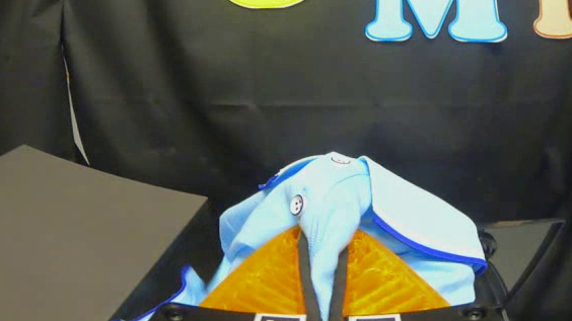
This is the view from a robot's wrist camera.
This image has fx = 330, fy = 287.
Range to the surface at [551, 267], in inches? Approximately 30.3 in.
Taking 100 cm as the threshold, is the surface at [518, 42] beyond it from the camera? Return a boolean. False
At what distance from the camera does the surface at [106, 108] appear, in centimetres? Approximately 89.6 cm.
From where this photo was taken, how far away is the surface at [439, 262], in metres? Approximately 0.124 m.
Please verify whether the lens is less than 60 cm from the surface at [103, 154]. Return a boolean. False
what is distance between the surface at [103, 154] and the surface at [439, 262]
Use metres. Approximately 1.067 m.
